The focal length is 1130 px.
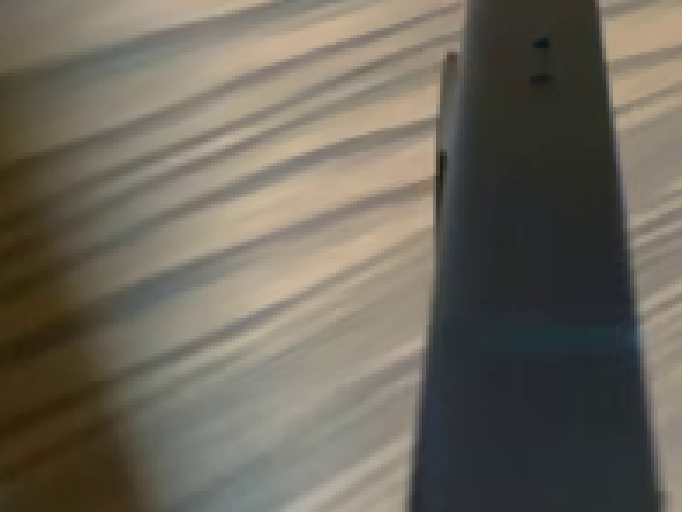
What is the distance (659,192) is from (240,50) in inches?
3.92

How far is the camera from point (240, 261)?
0.160 m

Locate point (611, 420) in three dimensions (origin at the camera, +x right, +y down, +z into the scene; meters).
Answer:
(0.019, 0.011, 0.076)

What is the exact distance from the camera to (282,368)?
16.9 centimetres

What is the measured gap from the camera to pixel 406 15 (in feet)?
0.545

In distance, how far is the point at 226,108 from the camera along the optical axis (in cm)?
15.2

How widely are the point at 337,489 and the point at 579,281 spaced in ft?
0.349

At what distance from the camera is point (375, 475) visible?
188 mm

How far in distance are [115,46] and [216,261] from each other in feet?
0.106

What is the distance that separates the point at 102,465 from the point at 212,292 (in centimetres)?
2.8

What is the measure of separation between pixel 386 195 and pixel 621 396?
98 mm

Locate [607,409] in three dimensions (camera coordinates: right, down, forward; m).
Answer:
(0.019, 0.011, 0.076)

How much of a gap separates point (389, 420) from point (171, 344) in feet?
0.151

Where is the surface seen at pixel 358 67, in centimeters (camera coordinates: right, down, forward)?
(0.3, -2.7, 16.3)

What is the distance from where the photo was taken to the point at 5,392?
143 millimetres

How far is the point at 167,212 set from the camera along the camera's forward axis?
0.493 ft

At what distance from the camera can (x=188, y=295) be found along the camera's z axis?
0.156 meters

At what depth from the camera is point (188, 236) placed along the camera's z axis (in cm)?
15.4
